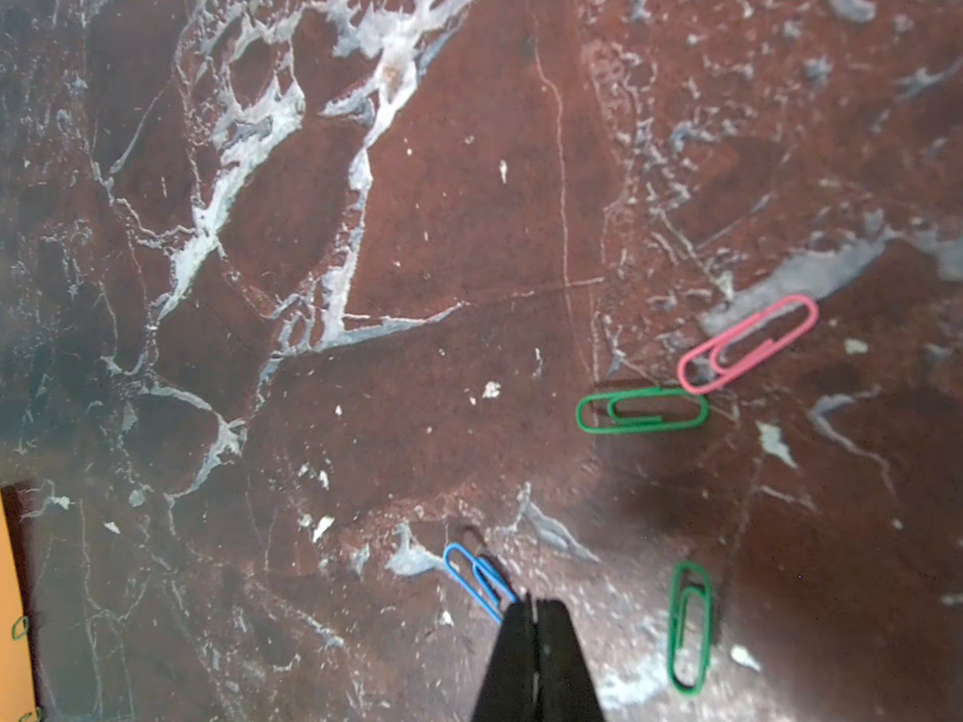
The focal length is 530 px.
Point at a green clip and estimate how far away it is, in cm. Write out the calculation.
Pixel: (700, 586)
Edge pixels: (687, 695), (694, 563)
Apparent size = √((694 − 687)² + (695 − 563)²) = 132 px
Physical size ≈ 2.6 cm
Depth = focal length × physical size ÷ apparent size = 530 × 2.6 ÷ 132 = 10.4 cm
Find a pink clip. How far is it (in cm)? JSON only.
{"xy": [715, 345], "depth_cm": 10.7}
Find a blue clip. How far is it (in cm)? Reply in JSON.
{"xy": [489, 580], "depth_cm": 13.6}
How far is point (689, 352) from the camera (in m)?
0.109
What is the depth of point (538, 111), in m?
0.128
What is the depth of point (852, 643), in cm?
9.6
